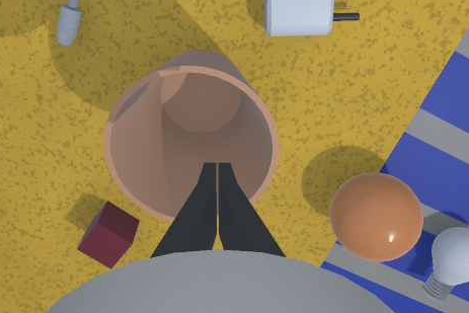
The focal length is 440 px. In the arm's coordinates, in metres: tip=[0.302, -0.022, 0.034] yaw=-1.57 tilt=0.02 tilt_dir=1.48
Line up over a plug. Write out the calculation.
Plug: at (303, 0)
Where the gripper would land: (221, 92)
Error right in the image ~ 0.044 m
Error up in the image ~ 0.058 m
Image right, in the arm's axes = (cos(yaw), sin(yaw)) = (cos(-1.57), sin(-1.57)) = (0.001, -1.000)
Image up, in the arm's axes = (-sin(yaw), cos(yaw)) = (1.000, 0.001)
Move = error right * image right + error up * image up = 0.044 * (0.001, -1.000) + 0.058 * (1.000, 0.001) = (0.058, -0.044) m
New position = tip + move = (0.302, -0.022) + (0.058, -0.044) = (0.360, -0.066) m
Length of the move = sqrt(0.058**2 + (-0.044)**2) = 0.073 m
Lined up to begin with (within 0.02 m)? 0.073 >= 0.02, so no
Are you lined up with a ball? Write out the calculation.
Ball: at (376, 217)
Where the gripper would land: (221, 92)
Error right in the image ~ 0.092 m
Error up in the image ~ -0.061 m
Image right, in the arm's axes = (cos(yaw), sin(yaw)) = (cos(-1.57), sin(-1.57)) = (0.001, -1.000)
Image up, in the arm's axes = (-sin(yaw), cos(yaw)) = (1.000, 0.001)
Move = error right * image right + error up * image up = 0.092 * (0.001, -1.000) + (-0.061) * (1.000, 0.001) = (-0.061, -0.092) m
New position = tip + move = (0.302, -0.022) + (-0.061, -0.092) = (0.241, -0.114) m
Length of the move = sqrt((-0.061)**2 + (-0.092)**2) = 0.110 m
Lined up (within 0.02 m)? 0.110 >= 0.02, so no
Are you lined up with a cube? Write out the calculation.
Cube: at (108, 235)
Where the gripper would land: (221, 92)
Error right in the image ~ -0.076 m
Error up in the image ~ -0.093 m
Image right, in the arm's axes = (cos(yaw), sin(yaw)) = (cos(-1.57), sin(-1.57)) = (0.001, -1.000)
Image up, in the arm's axes = (-sin(yaw), cos(yaw)) = (1.000, 0.001)
Move = error right * image right + error up * image up = -0.076 * (0.001, -1.000) + (-0.093) * (1.000, 0.001) = (-0.093, 0.076) m
New position = tip + move = (0.302, -0.022) + (-0.093, 0.076) = (0.209, 0.054) m
Length of the move = sqrt((-0.093)**2 + 0.076**2) = 0.120 m
Lined up (within 0.02 m)? 0.120 >= 0.02, so no
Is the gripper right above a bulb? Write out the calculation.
Bulb: at (456, 260)
Where the gripper would land: (221, 92)
Error right in the image ~ 0.158 m
Error up in the image ~ -0.109 m
Image right, in the arm's axes = (cos(yaw), sin(yaw)) = (cos(-1.57), sin(-1.57)) = (0.001, -1.000)
Image up, in the arm's axes = (-sin(yaw), cos(yaw)) = (1.000, 0.001)
Move = error right * image right + error up * image up = 0.158 * (0.001, -1.000) + (-0.109) * (1.000, 0.001) = (-0.109, -0.158) m
New position = tip + move = (0.302, -0.022) + (-0.109, -0.158) = (0.193, -0.180) m
Length of the move = sqrt((-0.109)**2 + (-0.158)**2) = 0.192 m
Lined up (within 0.02 m)? 0.192 >= 0.02, so no
